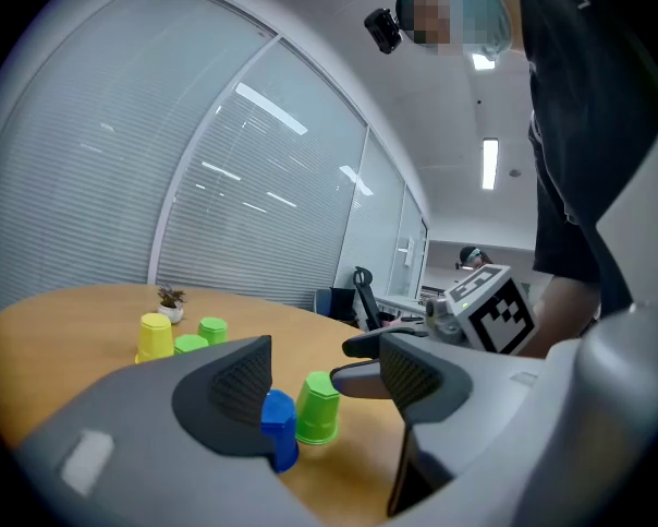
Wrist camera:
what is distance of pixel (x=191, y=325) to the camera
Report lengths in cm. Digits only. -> 32.4
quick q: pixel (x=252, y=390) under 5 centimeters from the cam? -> No.
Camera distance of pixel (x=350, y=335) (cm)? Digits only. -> 56.7
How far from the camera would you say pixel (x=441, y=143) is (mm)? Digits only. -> 2249
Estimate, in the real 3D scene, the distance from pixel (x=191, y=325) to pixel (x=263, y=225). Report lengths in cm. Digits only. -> 59.9
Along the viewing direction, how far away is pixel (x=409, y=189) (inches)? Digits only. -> 89.8
